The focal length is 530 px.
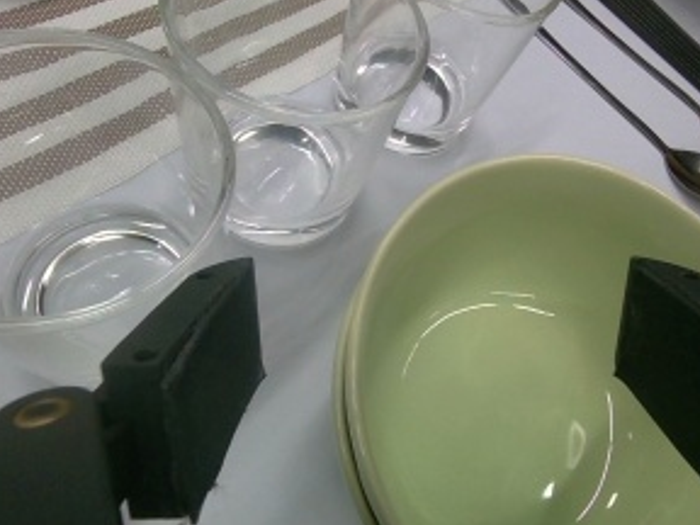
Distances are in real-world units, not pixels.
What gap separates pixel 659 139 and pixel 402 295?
22.7 centimetres

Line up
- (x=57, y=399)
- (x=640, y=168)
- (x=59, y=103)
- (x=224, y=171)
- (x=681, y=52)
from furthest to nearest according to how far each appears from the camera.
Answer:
1. (x=681, y=52)
2. (x=640, y=168)
3. (x=59, y=103)
4. (x=224, y=171)
5. (x=57, y=399)

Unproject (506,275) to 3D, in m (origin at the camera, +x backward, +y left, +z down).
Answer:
(-0.169, -0.051, 0.004)

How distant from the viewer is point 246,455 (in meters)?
0.17

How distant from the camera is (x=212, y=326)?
8.0 centimetres

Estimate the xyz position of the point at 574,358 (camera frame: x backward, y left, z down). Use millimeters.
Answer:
(-175, -77, 33)

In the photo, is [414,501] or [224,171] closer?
[224,171]

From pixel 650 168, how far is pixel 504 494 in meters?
0.20

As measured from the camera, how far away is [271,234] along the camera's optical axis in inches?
7.90

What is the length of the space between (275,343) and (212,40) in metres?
0.11

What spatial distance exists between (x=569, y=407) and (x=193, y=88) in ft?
0.49

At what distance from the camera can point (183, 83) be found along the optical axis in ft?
0.42

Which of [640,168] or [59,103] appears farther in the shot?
[640,168]

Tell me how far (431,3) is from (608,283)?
0.348 ft

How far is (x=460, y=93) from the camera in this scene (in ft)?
0.68

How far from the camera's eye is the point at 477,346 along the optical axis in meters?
0.17

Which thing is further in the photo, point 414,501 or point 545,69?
point 545,69

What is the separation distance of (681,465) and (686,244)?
0.07 m

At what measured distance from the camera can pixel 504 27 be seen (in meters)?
0.17

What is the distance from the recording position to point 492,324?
0.568 ft

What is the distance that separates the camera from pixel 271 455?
176 millimetres

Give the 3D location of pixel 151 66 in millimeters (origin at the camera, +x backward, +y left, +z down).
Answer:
(-129, 47, -47)

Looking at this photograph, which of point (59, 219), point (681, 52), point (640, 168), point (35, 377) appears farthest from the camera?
point (681, 52)
